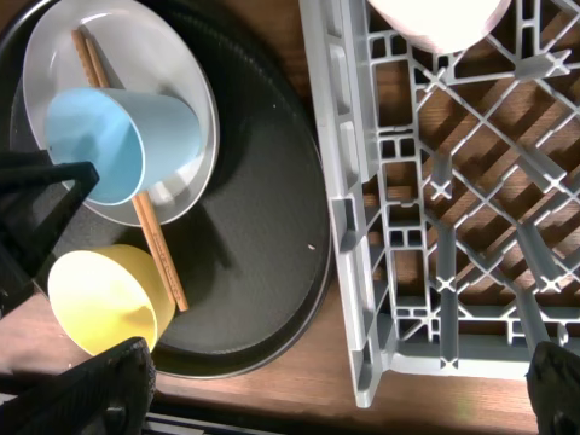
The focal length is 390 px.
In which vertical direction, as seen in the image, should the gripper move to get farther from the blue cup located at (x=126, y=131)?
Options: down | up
down
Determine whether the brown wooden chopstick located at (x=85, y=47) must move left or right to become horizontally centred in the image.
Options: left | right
right
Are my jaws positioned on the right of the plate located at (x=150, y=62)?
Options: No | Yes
Yes
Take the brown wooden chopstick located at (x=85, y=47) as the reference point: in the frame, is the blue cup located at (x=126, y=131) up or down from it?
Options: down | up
down
